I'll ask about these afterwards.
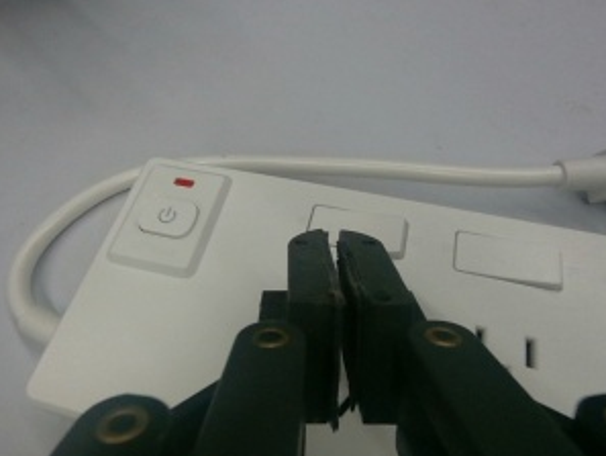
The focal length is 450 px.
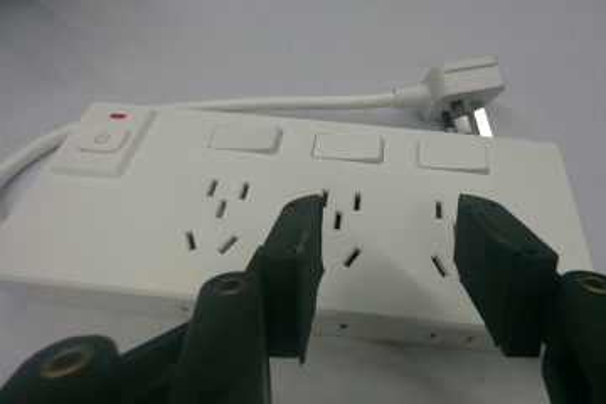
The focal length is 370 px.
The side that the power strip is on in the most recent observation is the left.
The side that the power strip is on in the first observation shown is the right.
